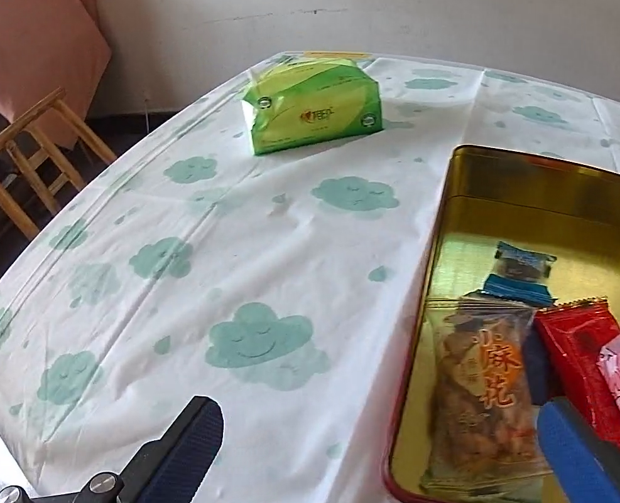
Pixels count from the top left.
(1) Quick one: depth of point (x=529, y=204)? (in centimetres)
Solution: 26.2
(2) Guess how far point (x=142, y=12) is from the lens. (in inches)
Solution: 59.8
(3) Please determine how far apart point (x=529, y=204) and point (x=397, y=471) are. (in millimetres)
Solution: 219
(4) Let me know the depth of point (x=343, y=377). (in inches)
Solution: 7.9
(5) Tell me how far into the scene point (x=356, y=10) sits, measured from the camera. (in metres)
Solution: 1.129
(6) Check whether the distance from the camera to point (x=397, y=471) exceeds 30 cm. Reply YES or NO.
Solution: NO
